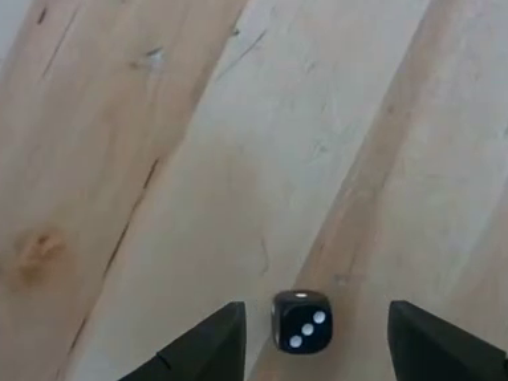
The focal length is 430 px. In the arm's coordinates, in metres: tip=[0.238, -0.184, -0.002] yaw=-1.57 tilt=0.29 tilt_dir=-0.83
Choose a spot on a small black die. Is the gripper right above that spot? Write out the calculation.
Small black die: at (300, 305)
Spot straight below the gripper: (322, 316)
Error right in the image: about -0.006 m
Error up in the image: about 0.002 m
Image right, in the arm's axes = (cos(yaw), sin(yaw)) = (cos(-1.57), sin(-1.57)) = (0.001, -1.000)
Image up, in the arm's axes = (-sin(yaw), cos(yaw)) = (1.000, 0.001)
Move = error right * image right + error up * image up = -0.006 * (0.001, -1.000) + 0.002 * (1.000, 0.001) = (0.002, 0.006) m
New position = tip + move = (0.238, -0.184) + (0.002, 0.006) = (0.240, -0.178) m
Length of the move = sqrt(0.002^2 + 0.006^2) = 0.006 m
Lined up (within 0.02 m)? 0.006 < 0.02, so yes
